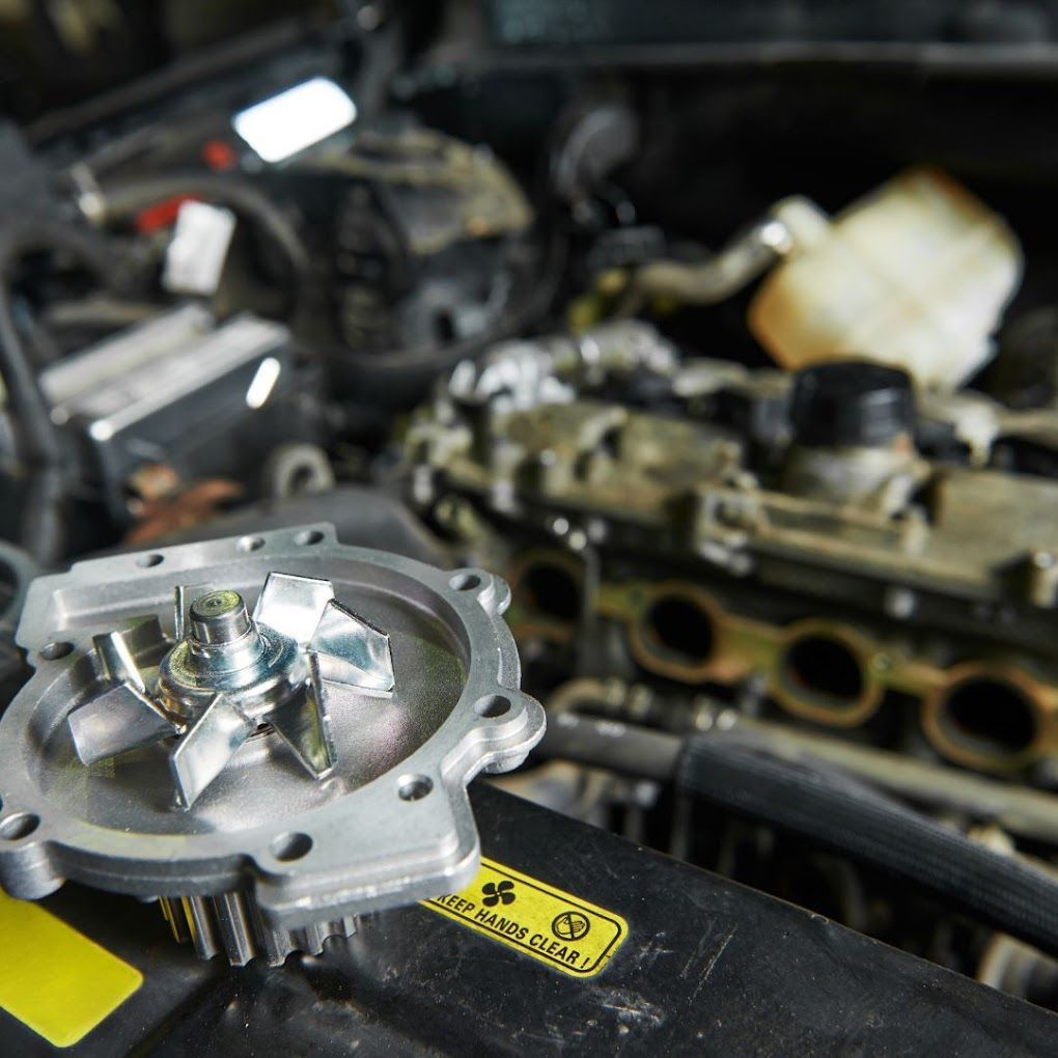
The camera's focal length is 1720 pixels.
Prompt: need distance the rubber hose at pixel (213, 192) to the coolant reservoir at pixel (891, 280)
Reply in plain English.
Response: Between the rubber hose at pixel (213, 192) and the coolant reservoir at pixel (891, 280), the distance is 41.7 cm.

Prompt: Say the depth of the coolant reservoir at pixel (891, 280). Reply in plain English.
Response: The estimated depth of the coolant reservoir at pixel (891, 280) from the camera is 106.5 cm.

Prompt: Looking at this photo, what's the depth of the black oil filler cap at pixel (852, 405)? Reply in plain English.
Response: The z-distance from the camera to the black oil filler cap at pixel (852, 405) is 84.6 cm.

Prompt: depth from camera for the rubber hose at pixel (213, 192)
Reply in plain English.
Response: The rubber hose at pixel (213, 192) has a depth from the camera of 101.9 cm.

Prompt: Between point (70, 402) and point (789, 326), which is at greater depth? Reply in plain English.
Response: Between point (70, 402) and point (789, 326), the greater distance from the camera belongs to point (789, 326).

Prompt: Please tell me the depth of point (346, 687) as seen from the camera. Reply in plain English.
Response: Seen from the camera, point (346, 687) lies at a depth of 61.9 cm.

